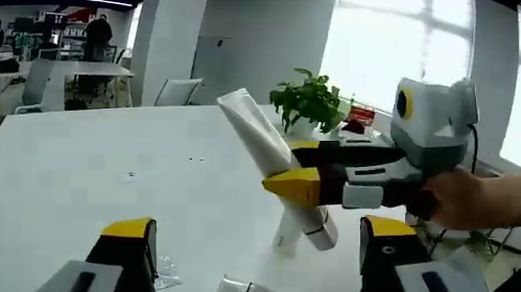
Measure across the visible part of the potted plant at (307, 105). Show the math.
True size ≈ 33.7 cm
Edge pixels: (284, 82), (331, 129)
Size in pixels = √((331 - 284)² + (129 - 82)²) = 66 px
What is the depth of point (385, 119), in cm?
212.1
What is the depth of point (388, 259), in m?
0.064
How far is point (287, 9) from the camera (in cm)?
275.2
